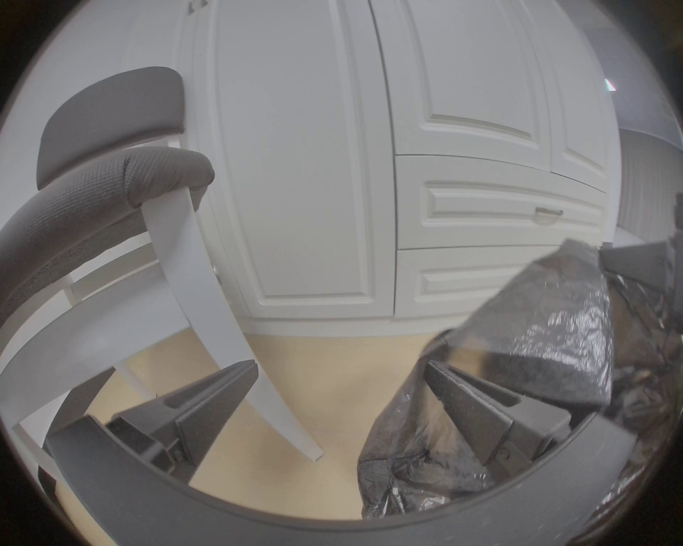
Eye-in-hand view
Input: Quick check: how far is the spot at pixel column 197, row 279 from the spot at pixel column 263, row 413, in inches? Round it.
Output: about 5 in
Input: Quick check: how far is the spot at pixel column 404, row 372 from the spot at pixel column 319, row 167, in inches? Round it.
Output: about 19 in
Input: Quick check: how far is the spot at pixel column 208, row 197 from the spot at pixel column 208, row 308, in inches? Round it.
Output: about 15 in
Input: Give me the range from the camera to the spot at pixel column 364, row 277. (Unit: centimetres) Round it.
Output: about 41 cm
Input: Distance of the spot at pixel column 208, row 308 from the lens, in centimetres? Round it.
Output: about 9 cm
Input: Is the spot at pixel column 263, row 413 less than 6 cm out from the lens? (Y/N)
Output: N
